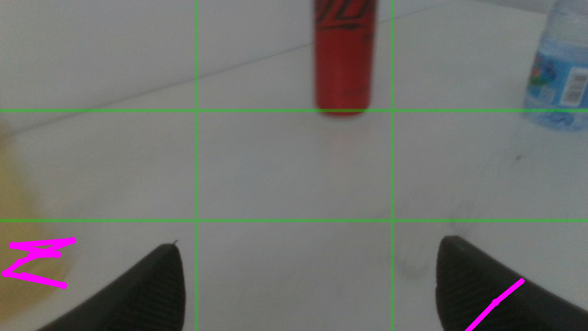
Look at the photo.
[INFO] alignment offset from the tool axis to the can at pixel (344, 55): 4 cm right / 3 cm up
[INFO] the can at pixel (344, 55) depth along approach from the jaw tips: 27 cm
